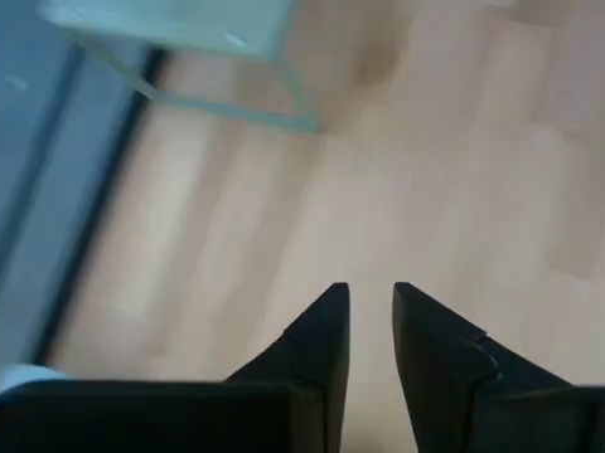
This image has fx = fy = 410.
From the viewpoint of this photo, pixel 184,282 is 468 mm away.
Out of pixel 388,48 and pixel 543,77, closest to the camera is pixel 543,77.
Checking pixel 582,122 against pixel 24,64, the one with less depth is pixel 582,122.
The distance from the camera to pixel 216,281 comes out to 456 mm.
The camera is separated from pixel 557,25 by 382 mm.
